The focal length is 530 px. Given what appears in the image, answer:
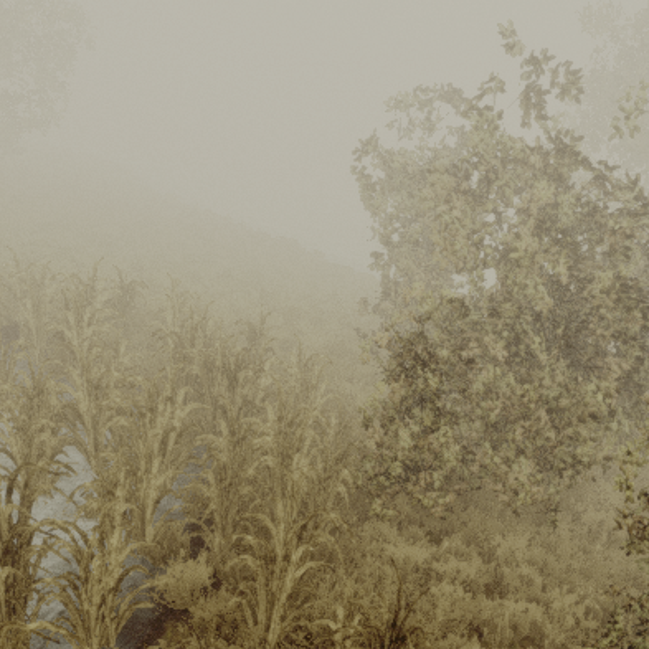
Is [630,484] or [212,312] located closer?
[630,484]

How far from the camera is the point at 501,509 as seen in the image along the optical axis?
24.7 ft

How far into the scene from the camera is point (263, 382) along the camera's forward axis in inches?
327

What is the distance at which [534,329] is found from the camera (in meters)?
6.71

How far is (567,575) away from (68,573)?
5.64 metres

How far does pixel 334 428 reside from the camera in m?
7.43

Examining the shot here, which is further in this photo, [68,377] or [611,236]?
[68,377]

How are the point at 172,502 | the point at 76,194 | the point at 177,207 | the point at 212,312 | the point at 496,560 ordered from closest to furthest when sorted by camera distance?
the point at 496,560 → the point at 172,502 → the point at 212,312 → the point at 76,194 → the point at 177,207

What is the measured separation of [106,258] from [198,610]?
1483 centimetres

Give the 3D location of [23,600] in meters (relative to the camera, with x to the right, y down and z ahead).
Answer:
(-2.53, 2.34, 4.42)

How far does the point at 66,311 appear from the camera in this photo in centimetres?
873

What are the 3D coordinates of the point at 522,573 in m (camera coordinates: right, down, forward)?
(2.43, 3.05, 5.90)

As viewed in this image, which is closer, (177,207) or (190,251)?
(190,251)

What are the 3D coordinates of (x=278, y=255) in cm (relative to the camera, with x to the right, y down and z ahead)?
(-174, -262, 2212)

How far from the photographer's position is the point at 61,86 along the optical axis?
92.7 ft

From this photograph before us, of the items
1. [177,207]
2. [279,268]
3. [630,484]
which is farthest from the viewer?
[177,207]

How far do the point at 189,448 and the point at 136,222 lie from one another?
1901 cm

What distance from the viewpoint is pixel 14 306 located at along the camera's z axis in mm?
12206

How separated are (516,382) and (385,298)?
5.85m
